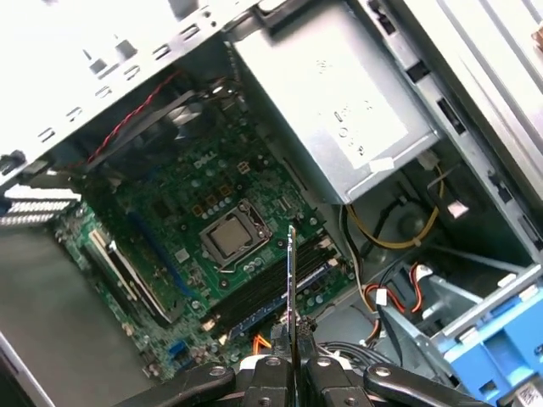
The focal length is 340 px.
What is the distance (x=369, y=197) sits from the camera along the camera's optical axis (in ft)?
1.234

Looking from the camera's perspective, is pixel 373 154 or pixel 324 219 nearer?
pixel 373 154

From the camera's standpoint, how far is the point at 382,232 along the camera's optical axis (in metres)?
0.377

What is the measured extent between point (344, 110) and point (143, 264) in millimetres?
223

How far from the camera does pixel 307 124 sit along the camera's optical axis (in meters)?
0.223

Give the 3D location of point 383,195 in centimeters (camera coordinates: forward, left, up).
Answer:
(37.6, -12.7, 1.4)

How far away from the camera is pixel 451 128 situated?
0.700 feet

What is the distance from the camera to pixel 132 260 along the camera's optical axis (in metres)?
0.298

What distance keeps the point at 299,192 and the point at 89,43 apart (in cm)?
28.6

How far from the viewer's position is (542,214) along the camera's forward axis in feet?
0.692

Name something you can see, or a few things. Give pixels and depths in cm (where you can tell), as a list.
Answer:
- ram (290, 271)
- bare processor socket (230, 236): 36.0 cm
- silver power supply (348, 119): 22.3 cm
- board (213, 220): 36.4 cm

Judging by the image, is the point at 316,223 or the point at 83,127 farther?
the point at 316,223

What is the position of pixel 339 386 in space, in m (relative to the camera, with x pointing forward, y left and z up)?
(0.097, -0.020, -0.052)

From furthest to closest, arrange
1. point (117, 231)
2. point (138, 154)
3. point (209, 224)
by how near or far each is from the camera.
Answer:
point (209, 224) → point (117, 231) → point (138, 154)

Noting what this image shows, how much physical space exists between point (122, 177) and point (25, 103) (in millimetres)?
200

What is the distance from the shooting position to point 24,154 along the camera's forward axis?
0.207m

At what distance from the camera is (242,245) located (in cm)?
36.0

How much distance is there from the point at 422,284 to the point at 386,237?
6.5cm
